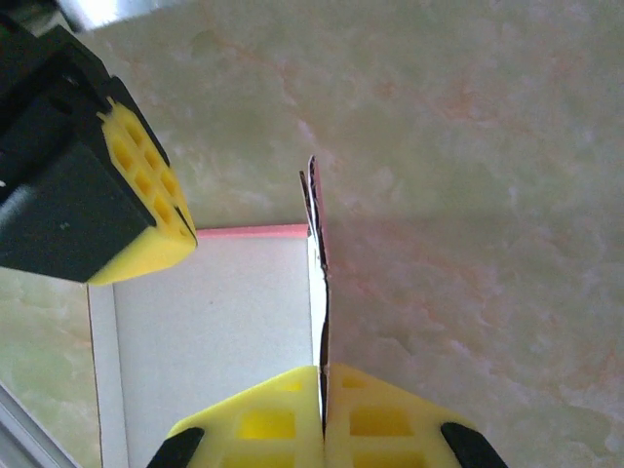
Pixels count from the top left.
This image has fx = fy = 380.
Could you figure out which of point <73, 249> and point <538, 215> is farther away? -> Point <538, 215> is farther.
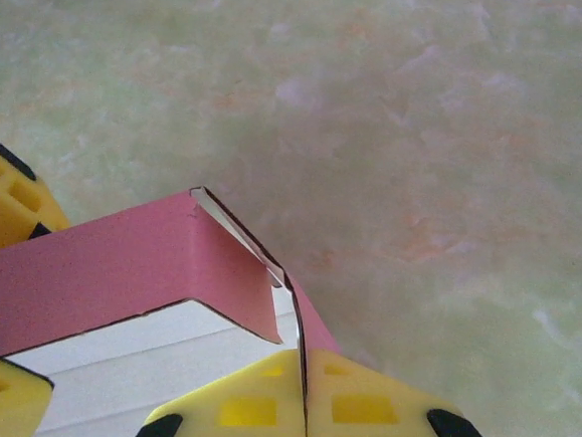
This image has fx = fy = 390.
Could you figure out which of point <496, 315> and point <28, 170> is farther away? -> Point <496, 315> is farther.
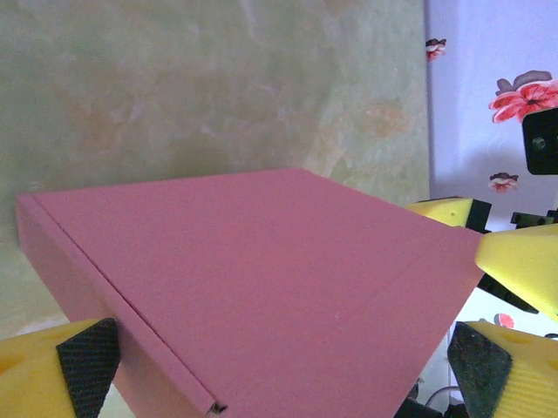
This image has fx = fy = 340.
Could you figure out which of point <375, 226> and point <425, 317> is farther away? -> Point <375, 226> is farther.
